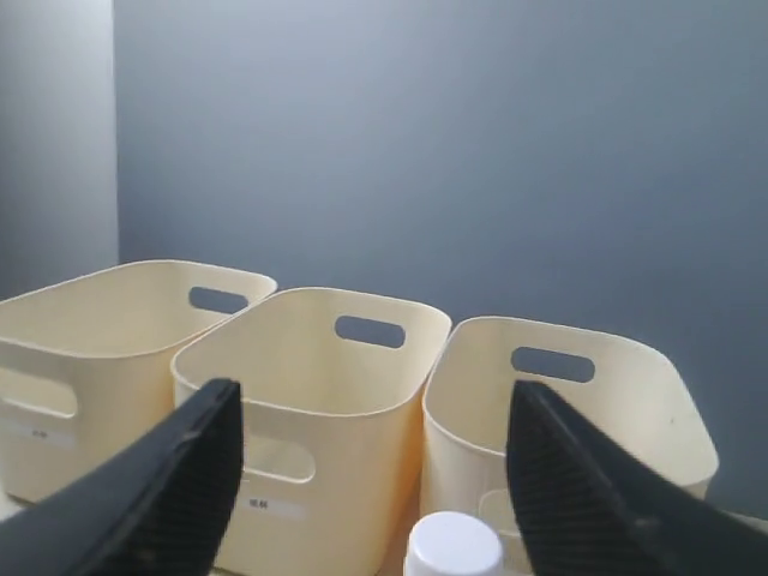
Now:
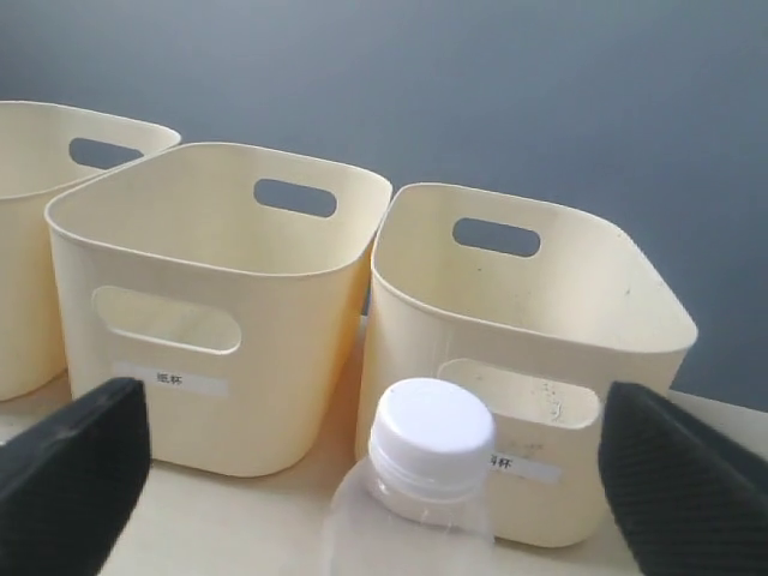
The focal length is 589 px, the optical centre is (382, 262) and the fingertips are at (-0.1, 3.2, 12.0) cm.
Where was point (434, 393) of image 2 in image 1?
[456, 525]
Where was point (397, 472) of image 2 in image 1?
out of view
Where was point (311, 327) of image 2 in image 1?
[373, 459]
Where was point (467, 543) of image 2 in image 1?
out of view
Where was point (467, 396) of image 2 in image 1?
[482, 528]
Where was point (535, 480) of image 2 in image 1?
out of view
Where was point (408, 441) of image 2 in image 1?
[431, 566]
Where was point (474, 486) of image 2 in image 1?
out of view
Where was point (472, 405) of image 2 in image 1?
[485, 536]
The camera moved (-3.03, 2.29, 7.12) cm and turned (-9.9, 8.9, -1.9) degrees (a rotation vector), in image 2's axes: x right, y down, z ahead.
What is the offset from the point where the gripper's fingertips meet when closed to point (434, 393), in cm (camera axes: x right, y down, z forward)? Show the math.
Same point in image 1: (456, 525)
Lens distortion: small
Corrected for the turn = (456, 525) rotated by (9.9, -8.9, 1.9) degrees = (356, 410)
Disparity in x = 356 - 434 = -78 px
Pixels from centre = 356 - 382 = -26 px
Depth = (focal length * move right - pixels from centre * move ahead) / disparity = (589 * (-3.03) - (-26) * 7.12) / (-78) = (-1784.67 - (-185.12)) / (-78) = -1599.55 / (-78) = 20.5 cm
Right of the camera = (x - centre x) * depth / focal length = (434 - 382) * 20.5 / 589 = 1.8 cm
Down from the camera = (y - centre y) * depth / focal length = (393 - 262) * 20.5 / 589 = 4.6 cm
From the fingertips = (right, down, depth) - fingertips = (1.8, 4.6, 20.5) - (-0.1, 3.2, 12.0) = (1.9, 1.4, 8.5) cm
Between the fingers? no
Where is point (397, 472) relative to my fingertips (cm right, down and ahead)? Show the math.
Same point in image 1: out of view, so can't triangulate
Estimated depth: about 18.2 cm
Right of the camera = (x - centre x) * depth / focal length = (397 - 382) * 18.2 / 589 = 0.5 cm
Down from the camera = (y - centre y) * depth / focal length = (472 - 262) * 18.2 / 589 = 6.5 cm
From the fingertips = (right, down, depth) - fingertips = (0.5, 6.5, 18.2) - (-0.1, 3.2, 12.0) = (0.6, 3.3, 6.2) cm
Between the fingers? no
